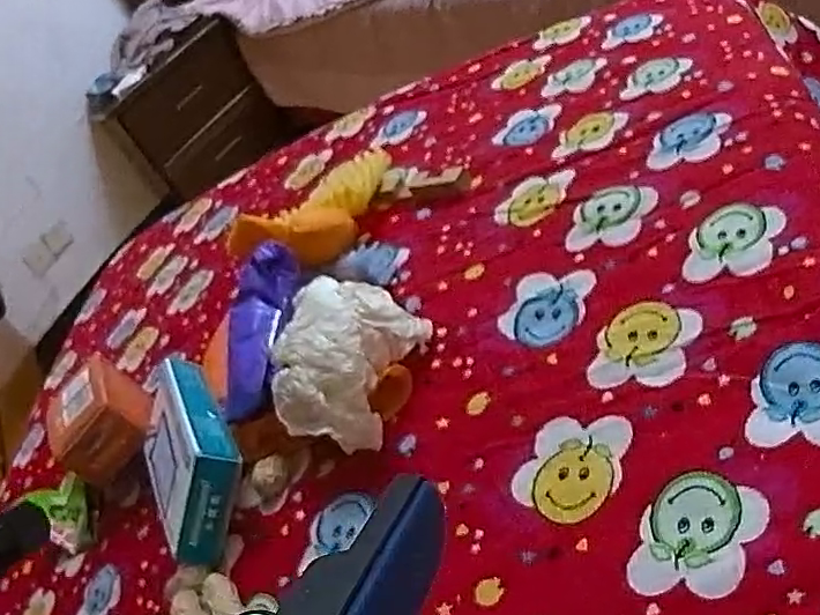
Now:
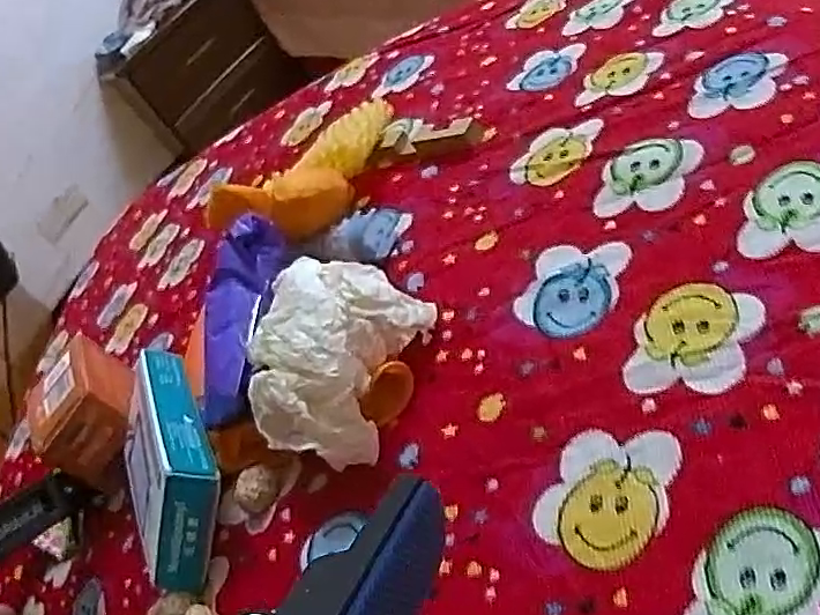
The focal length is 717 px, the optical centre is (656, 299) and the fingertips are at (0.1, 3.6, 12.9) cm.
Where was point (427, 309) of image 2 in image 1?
[425, 324]
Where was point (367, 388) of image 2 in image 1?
[374, 386]
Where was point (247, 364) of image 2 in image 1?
[270, 365]
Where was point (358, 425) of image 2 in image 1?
[366, 415]
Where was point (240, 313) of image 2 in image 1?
[262, 325]
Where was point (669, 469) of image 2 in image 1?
[622, 445]
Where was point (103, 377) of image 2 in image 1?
[118, 391]
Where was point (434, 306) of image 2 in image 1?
[430, 323]
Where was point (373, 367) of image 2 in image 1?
[379, 369]
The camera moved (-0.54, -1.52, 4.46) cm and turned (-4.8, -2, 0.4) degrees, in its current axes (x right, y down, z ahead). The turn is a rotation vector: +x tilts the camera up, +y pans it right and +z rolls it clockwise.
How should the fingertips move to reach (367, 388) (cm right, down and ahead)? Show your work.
In image 1: (374, 386)
Lens distortion: significant, but it mostly cancels in the depth
Corrected for the turn = (374, 386) rotated by (4.8, 2, -0.4) degrees = (405, 327)
Disparity in y = 327 - 388 = -61 px
Pixels from centre = 327 - 299 = 28 px
Depth = (focal length × move down - pixels from centre × move ahead) / disparity = (717 × (-1.52) - 28 × 4.46) / (-61) = (-1089.84 - 124.88) / (-61) = -1214.72 / (-61) = 19.9 cm
Right of the camera ≈ -8.6 cm
Down from the camera ≈ 2.6 cm
Offset = (right, down, depth) - fingertips = (-8.6, 2.6, 19.9) - (0.1, 3.6, 12.9) = (-8.7, -1.0, 7.0) cm
Would the fingertips close on that exact spot? no
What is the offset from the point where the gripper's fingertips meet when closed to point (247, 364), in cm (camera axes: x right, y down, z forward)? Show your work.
In image 1: (270, 365)
Lens distortion: significant, but it mostly cancels in the depth
Corrected for the turn = (270, 365) rotated by (4.8, 2, -0.4) degrees = (304, 307)
Disparity in x = 304 - 247 = 57 px
Pixels from centre = 304 - 656 = -352 px
Depth = (focal length × move right - pixels from centre × move ahead) / disparity = (717 × (-0.54) - (-352) × 4.46) / 57 = (-387.18 - (-1569.92)) / 57 = 1182.74 / 57 = 20.7 cm
Right of the camera ≈ -13.4 cm
Down from the camera ≈ 2.1 cm
Offset = (right, down, depth) - fingertips = (-13.4, 2.1, 20.7) - (0.1, 3.6, 12.9) = (-13.5, -1.5, 7.8) cm
Would the fingertips close on that exact spot? no
